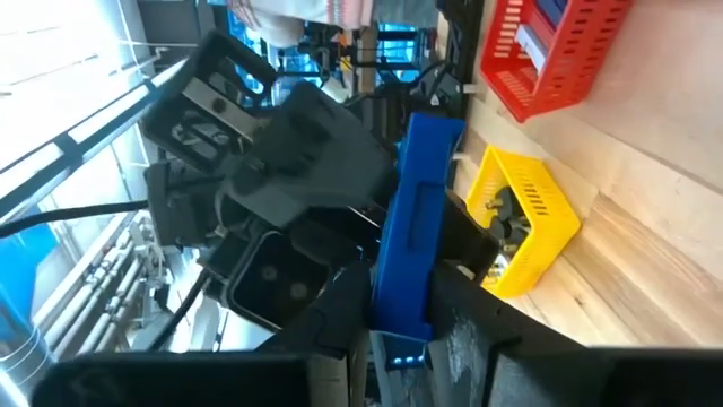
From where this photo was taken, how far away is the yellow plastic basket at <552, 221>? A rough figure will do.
approximately 31 centimetres
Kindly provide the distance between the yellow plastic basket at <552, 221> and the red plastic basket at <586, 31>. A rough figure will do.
approximately 15 centimetres
